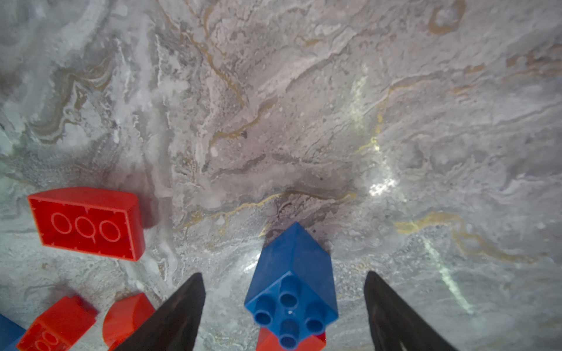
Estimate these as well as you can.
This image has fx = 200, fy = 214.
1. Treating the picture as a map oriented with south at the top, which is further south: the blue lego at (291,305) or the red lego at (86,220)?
the red lego
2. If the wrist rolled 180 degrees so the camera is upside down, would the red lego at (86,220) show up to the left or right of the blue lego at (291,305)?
right
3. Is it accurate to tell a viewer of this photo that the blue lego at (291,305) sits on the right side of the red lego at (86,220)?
yes
